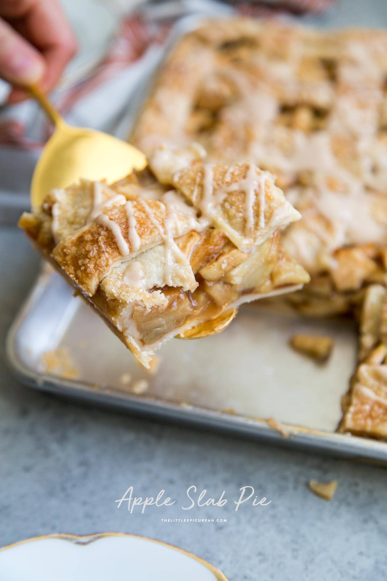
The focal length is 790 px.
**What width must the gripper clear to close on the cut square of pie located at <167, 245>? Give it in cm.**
To fit around the cut square of pie located at <167, 245>, the fingers should spread 7.4 centimetres.

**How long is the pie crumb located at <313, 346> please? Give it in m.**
The object referred to as the pie crumb located at <313, 346> is roughly 0.018 metres long.

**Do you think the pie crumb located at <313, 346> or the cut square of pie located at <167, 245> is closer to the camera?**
Of the pie crumb located at <313, 346> and the cut square of pie located at <167, 245>, the one in front from the camera's view is the cut square of pie.

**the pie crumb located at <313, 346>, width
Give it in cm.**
Measured across, the pie crumb located at <313, 346> comes to 1.0 centimetres.

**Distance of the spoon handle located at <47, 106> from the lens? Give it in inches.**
The estimated depth of the spoon handle located at <47, 106> from the camera is 13.9 inches.

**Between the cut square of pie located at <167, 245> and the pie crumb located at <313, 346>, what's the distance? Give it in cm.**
A straight line from the cut square of pie located at <167, 245> to the pie crumb located at <313, 346> would be 10.0 centimetres long.

